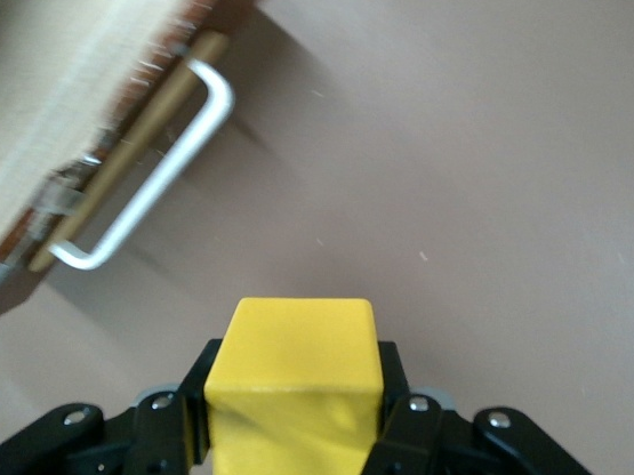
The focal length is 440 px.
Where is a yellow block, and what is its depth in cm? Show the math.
Position in the image: (294, 385)
Endpoints: (205, 387), (382, 387)
Span in pixels = 382 - 205 = 177 px
Physical span ~ 4.9 cm
Distance = focal length * physical span / span in pixels = 440 * 4.9 / 177 = 12.2 cm
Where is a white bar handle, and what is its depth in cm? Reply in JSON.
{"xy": [215, 111], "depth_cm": 28.2}
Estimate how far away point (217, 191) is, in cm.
44.1
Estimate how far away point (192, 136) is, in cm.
28.5
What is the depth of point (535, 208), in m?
0.425
